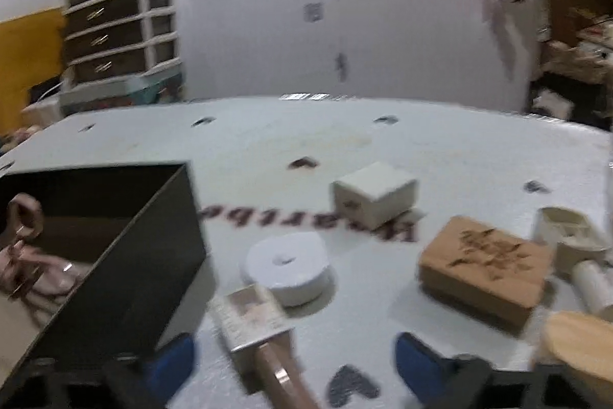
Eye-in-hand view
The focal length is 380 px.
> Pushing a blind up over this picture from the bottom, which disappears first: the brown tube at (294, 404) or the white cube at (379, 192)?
The brown tube.
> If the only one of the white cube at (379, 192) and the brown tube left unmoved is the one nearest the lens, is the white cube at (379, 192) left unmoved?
No.
